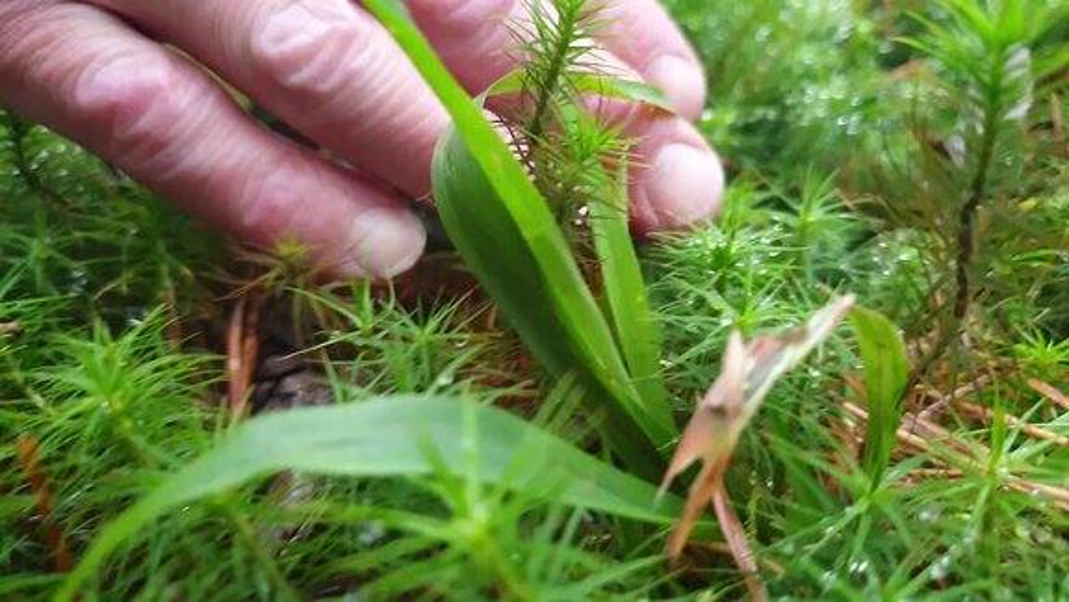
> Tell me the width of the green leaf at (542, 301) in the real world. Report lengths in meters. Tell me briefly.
It measures about 0.013 meters.
